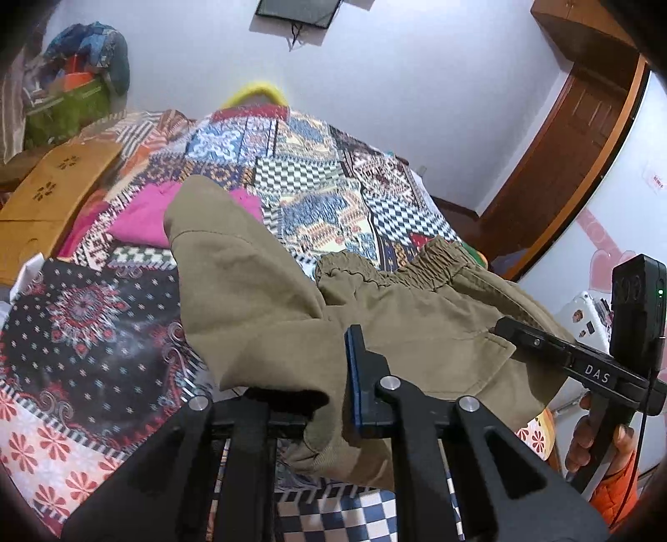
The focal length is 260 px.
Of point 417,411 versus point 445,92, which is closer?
point 417,411

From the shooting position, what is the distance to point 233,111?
62.7 cm

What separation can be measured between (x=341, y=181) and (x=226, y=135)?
32.1 cm

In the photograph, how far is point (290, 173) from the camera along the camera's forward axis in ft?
1.81

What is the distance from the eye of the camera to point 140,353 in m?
0.18

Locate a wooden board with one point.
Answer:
(50, 196)

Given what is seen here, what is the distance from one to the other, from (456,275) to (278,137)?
0.55 metres

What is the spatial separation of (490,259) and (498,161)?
0.90 meters

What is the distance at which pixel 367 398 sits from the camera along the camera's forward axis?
0.243 ft

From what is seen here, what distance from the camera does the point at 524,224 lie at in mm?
1682

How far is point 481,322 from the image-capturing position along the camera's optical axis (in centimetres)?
18.9

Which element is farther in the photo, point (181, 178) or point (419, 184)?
point (419, 184)

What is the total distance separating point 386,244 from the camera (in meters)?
0.41

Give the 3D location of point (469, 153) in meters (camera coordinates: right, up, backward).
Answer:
(1.094, 0.931, -1.719)

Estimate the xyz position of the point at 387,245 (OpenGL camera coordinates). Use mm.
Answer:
(86, 38, -409)

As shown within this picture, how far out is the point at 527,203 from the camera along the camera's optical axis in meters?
1.65

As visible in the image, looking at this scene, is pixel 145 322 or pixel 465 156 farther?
pixel 465 156

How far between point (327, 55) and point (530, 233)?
76.45 inches
